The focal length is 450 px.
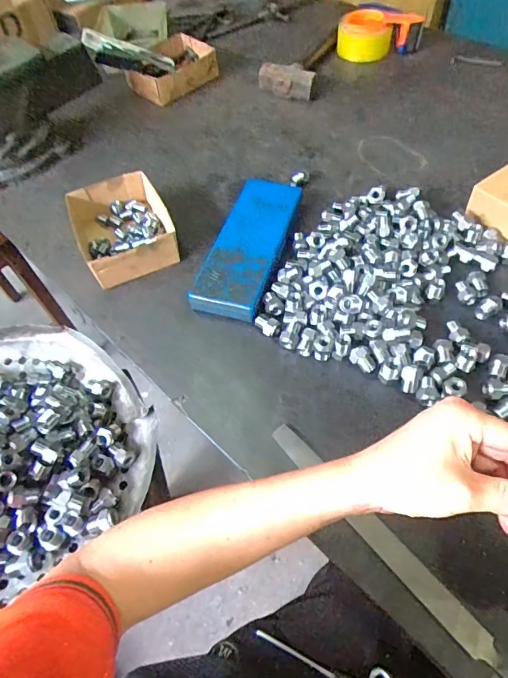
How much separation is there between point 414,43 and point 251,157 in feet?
1.602

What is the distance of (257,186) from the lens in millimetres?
686

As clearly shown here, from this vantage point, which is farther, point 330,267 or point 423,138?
point 423,138

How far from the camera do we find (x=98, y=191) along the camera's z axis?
673 millimetres

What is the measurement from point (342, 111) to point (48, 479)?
2.607ft

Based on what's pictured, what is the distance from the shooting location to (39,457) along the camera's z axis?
481mm

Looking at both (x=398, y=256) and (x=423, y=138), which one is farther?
(x=423, y=138)

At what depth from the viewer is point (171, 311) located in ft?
1.963

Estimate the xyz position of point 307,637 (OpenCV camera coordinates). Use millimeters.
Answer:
(60, 329, 496)

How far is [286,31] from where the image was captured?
3.394ft

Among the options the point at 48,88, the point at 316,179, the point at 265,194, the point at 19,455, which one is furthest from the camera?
the point at 48,88

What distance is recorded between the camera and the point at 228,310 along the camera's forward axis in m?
0.551

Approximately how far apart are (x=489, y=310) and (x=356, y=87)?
59.0cm

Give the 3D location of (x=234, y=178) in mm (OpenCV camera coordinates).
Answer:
(-33, -265, 744)

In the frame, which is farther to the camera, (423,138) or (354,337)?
(423,138)

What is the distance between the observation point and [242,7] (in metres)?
1.129

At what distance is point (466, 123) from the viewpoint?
78.1cm

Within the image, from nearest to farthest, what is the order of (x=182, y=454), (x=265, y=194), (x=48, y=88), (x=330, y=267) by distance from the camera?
1. (x=330, y=267)
2. (x=265, y=194)
3. (x=48, y=88)
4. (x=182, y=454)

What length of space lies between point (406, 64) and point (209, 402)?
83.5cm

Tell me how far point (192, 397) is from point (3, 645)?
1.027ft

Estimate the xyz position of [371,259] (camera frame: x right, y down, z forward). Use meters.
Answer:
(0.152, -0.102, 0.581)

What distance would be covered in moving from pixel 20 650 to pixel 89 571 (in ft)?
0.211

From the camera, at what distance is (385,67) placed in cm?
92.7
